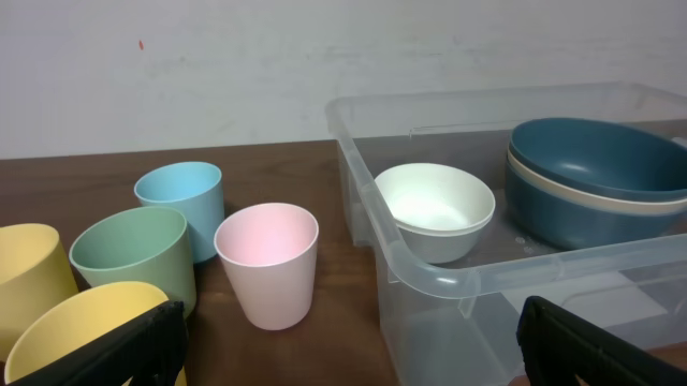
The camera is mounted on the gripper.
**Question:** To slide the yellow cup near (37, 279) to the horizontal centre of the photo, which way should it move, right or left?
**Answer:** right

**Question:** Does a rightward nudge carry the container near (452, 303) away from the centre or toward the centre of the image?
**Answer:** away from the centre

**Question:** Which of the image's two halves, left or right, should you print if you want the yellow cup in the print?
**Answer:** left

